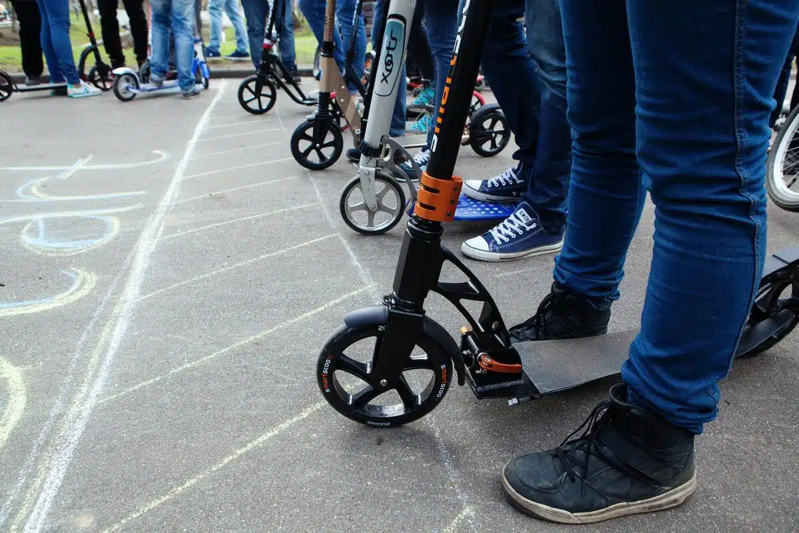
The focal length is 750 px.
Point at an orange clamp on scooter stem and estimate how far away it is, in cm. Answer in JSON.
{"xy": [437, 198], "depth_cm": 105.6}
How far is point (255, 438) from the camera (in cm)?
119.5
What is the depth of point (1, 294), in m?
1.644
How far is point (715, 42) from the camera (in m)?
0.849
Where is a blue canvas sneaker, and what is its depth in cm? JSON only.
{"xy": [514, 238], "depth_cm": 186.1}
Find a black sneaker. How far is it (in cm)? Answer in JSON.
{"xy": [607, 468], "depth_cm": 104.9}
